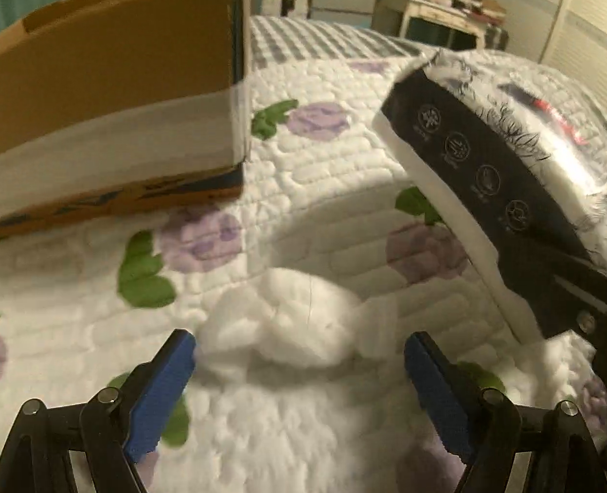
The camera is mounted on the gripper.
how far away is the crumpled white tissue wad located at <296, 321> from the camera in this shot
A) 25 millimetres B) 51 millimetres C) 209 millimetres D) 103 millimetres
D

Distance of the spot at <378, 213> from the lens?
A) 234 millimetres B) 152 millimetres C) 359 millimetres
B

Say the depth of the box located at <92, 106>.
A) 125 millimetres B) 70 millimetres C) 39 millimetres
B

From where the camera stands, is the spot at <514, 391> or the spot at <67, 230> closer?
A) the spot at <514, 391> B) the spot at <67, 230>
A

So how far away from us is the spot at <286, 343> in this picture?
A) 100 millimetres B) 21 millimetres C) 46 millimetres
A

